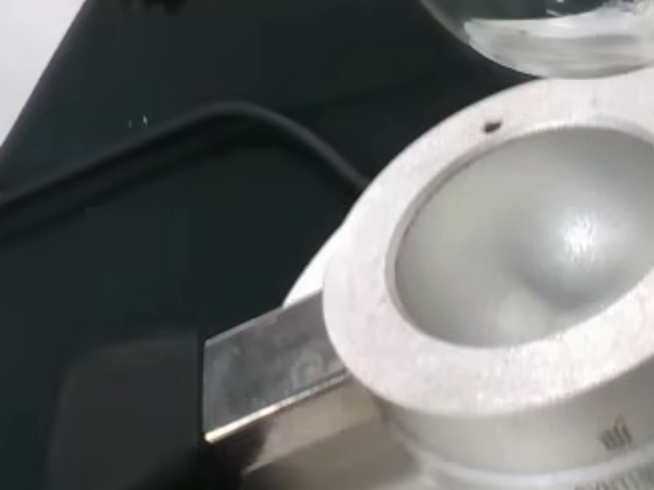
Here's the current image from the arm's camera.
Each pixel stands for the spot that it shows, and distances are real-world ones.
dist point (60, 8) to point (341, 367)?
Approx. 230.6 centimeters

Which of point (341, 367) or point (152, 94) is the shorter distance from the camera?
Point (341, 367)

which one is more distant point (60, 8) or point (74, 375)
Point (60, 8)

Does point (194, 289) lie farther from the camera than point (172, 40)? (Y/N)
N

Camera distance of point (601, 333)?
Approx. 18.5 centimeters

